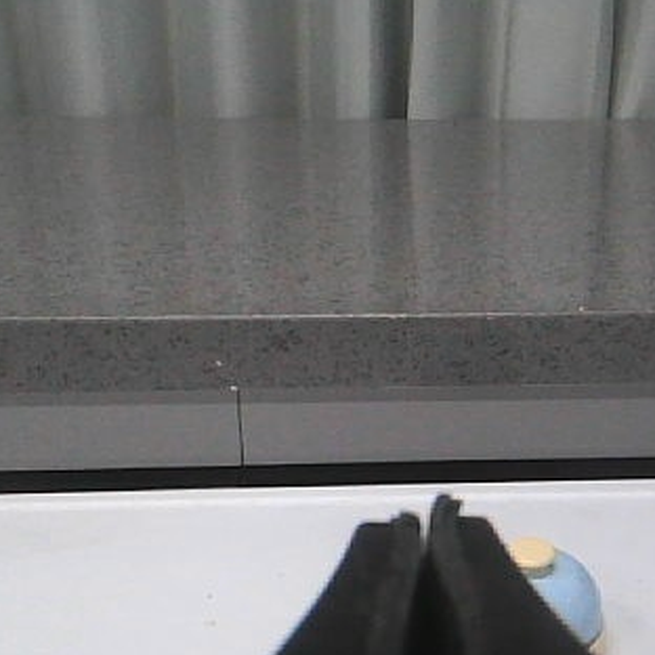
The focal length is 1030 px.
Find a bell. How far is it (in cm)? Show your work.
Location: (565, 590)
Edge pixels: (525, 537), (603, 628)
Apparent size = sqrt((603 - 525)^2 + (628 - 537)^2) = 120 px
Actual size: about 4.6 cm
Distance = focal length * actual size / apparent size = 1030 * 4.6 / 120 = 39.5 cm
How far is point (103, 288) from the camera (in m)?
0.545
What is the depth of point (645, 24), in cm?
106.4
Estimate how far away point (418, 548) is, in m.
0.115
